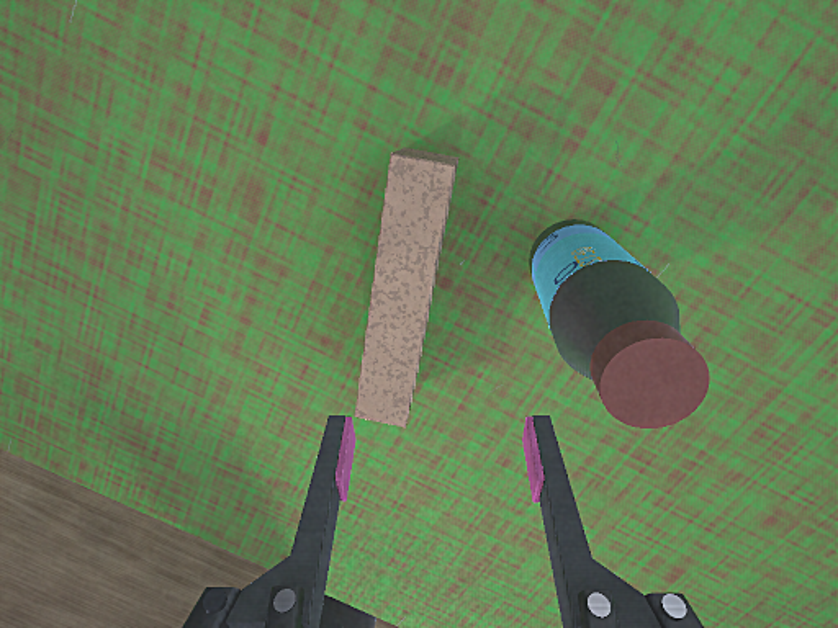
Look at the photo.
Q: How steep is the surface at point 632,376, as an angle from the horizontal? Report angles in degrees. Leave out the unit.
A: 0
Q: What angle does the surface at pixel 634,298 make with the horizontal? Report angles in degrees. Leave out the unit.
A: 71
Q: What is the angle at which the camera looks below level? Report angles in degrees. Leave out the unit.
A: 67
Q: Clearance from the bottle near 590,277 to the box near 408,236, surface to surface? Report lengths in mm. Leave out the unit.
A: 48
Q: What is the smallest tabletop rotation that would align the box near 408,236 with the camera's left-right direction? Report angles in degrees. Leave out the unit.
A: 80
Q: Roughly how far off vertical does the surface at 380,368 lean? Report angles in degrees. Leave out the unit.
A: 90
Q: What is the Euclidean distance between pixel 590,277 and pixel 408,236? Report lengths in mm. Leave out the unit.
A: 85
